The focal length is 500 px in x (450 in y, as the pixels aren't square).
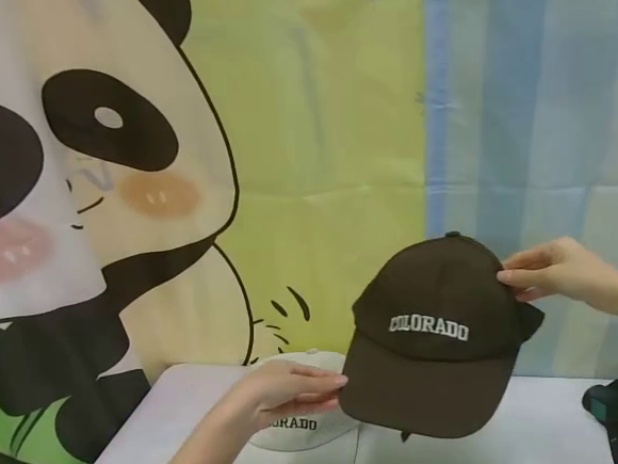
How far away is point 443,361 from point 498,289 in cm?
9.1

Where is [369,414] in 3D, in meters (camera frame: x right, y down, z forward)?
(0.051, 0.175, 0.414)

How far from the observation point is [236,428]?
0.39 meters

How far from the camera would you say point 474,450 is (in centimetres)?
55.0

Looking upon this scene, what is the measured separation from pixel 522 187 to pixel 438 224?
4.37 inches

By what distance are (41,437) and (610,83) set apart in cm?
77.1

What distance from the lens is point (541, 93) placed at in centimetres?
50.3

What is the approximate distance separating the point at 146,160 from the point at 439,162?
352 millimetres

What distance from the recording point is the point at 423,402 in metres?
0.40

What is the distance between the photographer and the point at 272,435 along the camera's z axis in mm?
571

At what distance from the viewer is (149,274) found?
0.75 meters

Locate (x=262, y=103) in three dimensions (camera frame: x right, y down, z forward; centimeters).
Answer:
(-4.6, -15.3, 59.1)

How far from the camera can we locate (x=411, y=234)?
0.61 meters

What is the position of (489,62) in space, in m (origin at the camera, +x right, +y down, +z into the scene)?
(0.182, -0.189, 0.508)

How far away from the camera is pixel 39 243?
0.61 meters

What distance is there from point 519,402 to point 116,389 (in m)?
0.55

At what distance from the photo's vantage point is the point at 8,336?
608 millimetres

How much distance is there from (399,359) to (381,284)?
106mm
